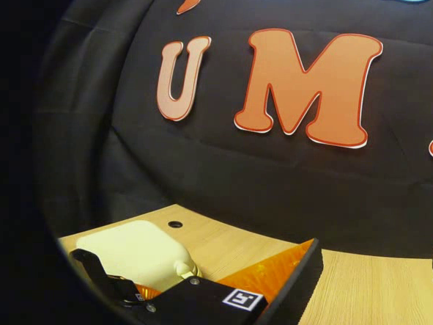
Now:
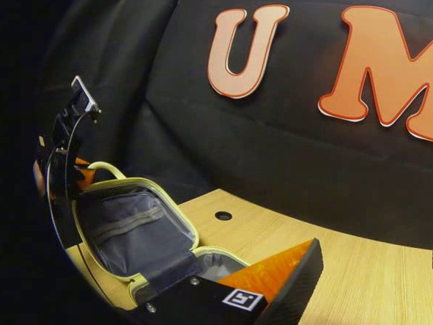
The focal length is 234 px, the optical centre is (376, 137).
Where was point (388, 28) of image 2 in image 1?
[285, 46]
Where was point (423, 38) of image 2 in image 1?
[316, 50]
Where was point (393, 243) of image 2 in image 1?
[324, 249]
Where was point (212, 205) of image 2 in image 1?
[168, 217]
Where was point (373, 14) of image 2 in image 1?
[272, 35]
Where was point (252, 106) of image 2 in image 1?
[189, 126]
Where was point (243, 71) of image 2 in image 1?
[180, 96]
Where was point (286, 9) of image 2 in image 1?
[208, 40]
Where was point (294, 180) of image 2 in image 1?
[226, 190]
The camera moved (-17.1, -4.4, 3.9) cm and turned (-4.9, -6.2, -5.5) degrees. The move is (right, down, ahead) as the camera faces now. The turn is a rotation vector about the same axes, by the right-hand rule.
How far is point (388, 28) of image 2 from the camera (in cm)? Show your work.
Same point in image 1: (285, 46)
Lens distortion: too large to triangulate
Estimated depth ~ 48.2 cm
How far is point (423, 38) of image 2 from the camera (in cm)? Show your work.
Same point in image 1: (316, 50)
Lens distortion: too large to triangulate
Estimated depth ~ 47.9 cm
